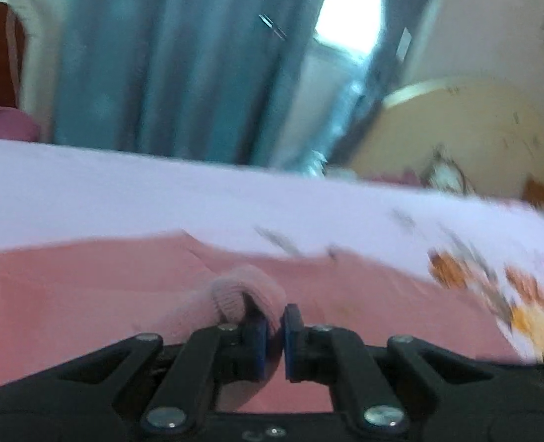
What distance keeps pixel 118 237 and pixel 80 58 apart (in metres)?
1.015

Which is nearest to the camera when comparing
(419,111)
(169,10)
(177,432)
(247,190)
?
(177,432)

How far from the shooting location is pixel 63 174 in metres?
0.367

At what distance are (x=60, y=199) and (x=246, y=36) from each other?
0.993 metres

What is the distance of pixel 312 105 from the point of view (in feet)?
4.540

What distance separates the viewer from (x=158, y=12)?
1026mm

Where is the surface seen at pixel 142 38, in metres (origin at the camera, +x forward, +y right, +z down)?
(1.048, -0.418, -0.584)

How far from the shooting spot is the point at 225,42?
3.688 feet

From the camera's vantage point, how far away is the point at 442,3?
48.80 inches

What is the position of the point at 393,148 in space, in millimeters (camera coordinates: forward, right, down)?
(1514, 513, -310)

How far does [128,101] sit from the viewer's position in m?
1.141

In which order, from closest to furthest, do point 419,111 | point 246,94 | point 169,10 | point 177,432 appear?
point 177,432 → point 169,10 → point 246,94 → point 419,111

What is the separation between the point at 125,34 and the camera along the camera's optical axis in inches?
40.00

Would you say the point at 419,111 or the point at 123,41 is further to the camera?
the point at 419,111

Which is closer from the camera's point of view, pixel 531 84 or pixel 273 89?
pixel 273 89

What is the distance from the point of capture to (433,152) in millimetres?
1573

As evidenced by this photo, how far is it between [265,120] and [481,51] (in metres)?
1.067

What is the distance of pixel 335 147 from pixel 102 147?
846 millimetres

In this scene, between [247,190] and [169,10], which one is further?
[169,10]

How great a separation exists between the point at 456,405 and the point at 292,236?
349 mm

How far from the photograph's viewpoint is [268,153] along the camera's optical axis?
132.3cm

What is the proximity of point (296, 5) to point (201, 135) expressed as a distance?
56.2 cm

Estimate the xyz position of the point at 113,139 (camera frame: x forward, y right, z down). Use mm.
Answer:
(1184, -542, -278)
